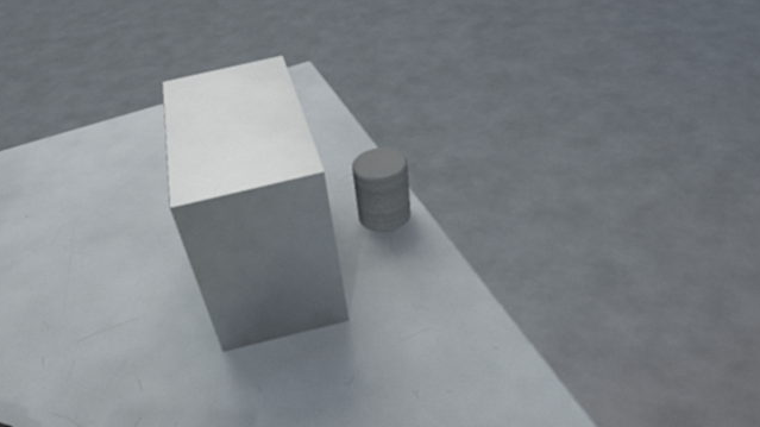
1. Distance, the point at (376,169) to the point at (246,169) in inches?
About 3.7 inches
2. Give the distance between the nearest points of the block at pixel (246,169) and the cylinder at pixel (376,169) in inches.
About 0.8 inches
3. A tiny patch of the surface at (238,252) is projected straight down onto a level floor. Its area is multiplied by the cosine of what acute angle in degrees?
About 90 deg
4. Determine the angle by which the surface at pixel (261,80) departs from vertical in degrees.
About 90 deg
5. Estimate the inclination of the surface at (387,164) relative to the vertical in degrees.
About 90 deg
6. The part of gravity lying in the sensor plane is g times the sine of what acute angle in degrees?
About 51 deg
